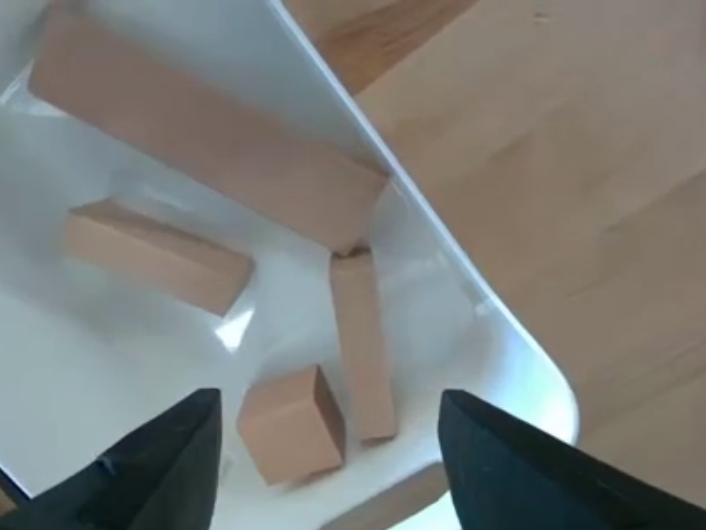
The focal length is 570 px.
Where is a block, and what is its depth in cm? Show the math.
Pixel: (224, 142)
Edges: (39, 45), (369, 219)
Apparent span = √((369 − 39)² + (219 − 45)²) = 373 px
Physical span ≈ 12.6 cm
Depth = focal length × physical span / apparent span = 570 × 12.6 / 373 = 19.3 cm
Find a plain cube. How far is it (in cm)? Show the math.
Pixel: (290, 418)
Edges: (275, 378), (307, 474)
Apparent span = √((307 − 275)² + (474 − 378)²) = 101 px
Physical span ≈ 3.9 cm
Depth = focal length × physical span / apparent span = 570 × 3.9 / 101 = 22.0 cm
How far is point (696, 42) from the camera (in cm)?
17.5
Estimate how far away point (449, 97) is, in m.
0.189
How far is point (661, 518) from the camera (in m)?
0.062
